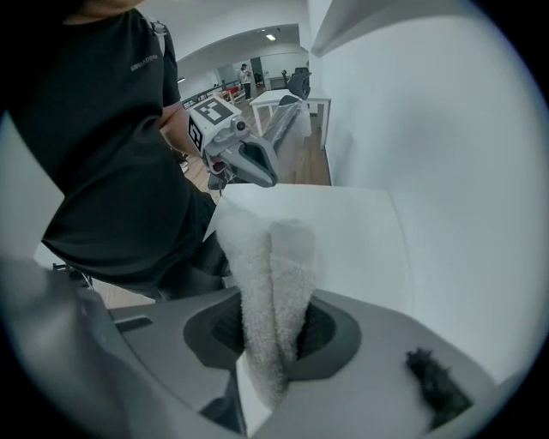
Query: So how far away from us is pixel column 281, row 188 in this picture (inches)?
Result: The camera is 17.1 in from pixel column 281, row 188.
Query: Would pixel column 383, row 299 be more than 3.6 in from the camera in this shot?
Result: Yes.
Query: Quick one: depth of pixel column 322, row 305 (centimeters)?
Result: The camera is 6.6 cm from pixel column 322, row 305.
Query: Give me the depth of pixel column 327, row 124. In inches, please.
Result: I'd say 60.4 in.
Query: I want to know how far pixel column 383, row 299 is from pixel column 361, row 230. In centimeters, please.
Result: It comes to 18.8 cm.
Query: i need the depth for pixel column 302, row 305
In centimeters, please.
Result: The camera is 7.2 cm from pixel column 302, row 305.
